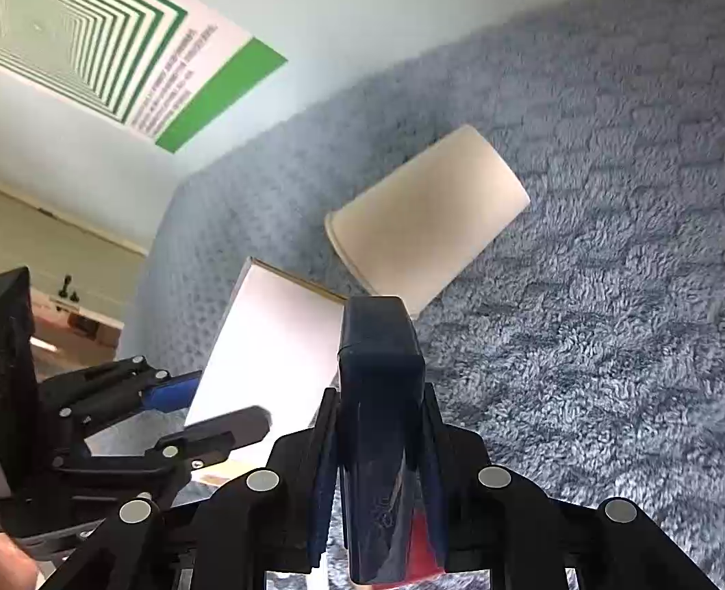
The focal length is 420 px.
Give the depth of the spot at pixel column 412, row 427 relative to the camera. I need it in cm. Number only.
10.2
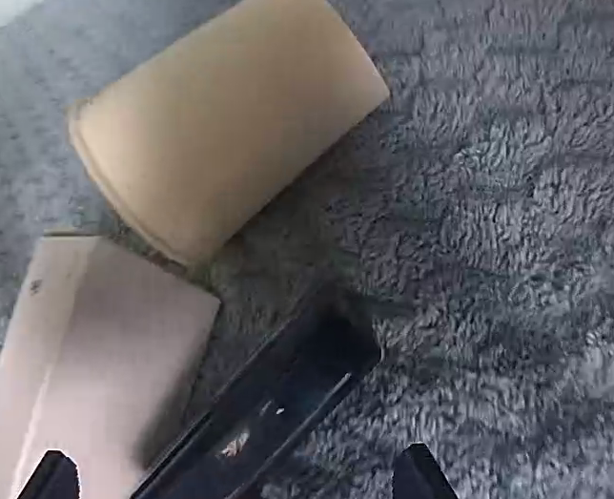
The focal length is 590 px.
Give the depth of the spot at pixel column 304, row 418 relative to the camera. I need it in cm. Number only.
13.5
